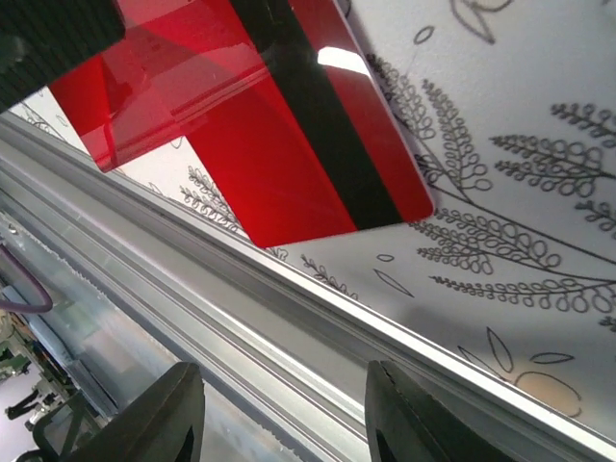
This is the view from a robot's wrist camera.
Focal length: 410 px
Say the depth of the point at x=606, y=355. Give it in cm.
6.5 cm
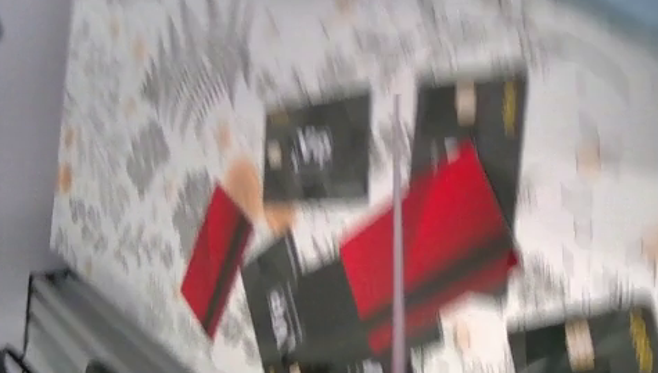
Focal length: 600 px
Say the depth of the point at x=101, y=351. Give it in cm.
50.0 cm
